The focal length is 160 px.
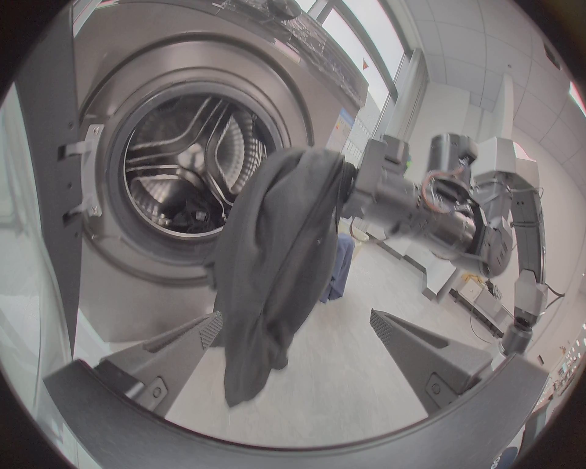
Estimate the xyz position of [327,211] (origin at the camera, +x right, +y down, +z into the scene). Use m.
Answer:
(0.029, -0.018, 0.130)

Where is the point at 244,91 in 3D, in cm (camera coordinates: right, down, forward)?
(-7.3, -21.6, 18.4)

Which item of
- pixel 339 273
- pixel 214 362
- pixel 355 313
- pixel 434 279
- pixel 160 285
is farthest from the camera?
pixel 434 279

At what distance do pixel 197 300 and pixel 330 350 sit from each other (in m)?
0.517

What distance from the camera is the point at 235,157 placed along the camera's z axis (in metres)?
0.515

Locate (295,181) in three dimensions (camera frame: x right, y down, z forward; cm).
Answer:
(0.2, -4.2, 12.5)

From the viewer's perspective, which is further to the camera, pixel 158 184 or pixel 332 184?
pixel 158 184

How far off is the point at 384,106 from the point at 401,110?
9.52 inches

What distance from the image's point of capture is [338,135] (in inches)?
13.05

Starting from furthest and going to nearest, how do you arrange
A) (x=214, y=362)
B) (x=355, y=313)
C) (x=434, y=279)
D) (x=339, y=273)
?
(x=434, y=279) > (x=355, y=313) > (x=339, y=273) > (x=214, y=362)

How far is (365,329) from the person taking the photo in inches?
26.65

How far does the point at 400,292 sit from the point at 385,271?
0.987 ft

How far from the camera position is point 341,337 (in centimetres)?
59.8

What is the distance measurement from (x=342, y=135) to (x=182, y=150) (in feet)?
1.464

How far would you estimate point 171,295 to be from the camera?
0.285 metres

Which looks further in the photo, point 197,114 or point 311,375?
point 311,375

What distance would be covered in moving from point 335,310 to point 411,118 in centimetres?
255.2

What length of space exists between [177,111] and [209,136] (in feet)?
0.411

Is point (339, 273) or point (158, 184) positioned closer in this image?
point (158, 184)

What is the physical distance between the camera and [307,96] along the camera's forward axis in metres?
0.237

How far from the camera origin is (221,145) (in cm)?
45.0

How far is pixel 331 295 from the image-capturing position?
0.692m

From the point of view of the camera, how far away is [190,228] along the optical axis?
1.231 feet
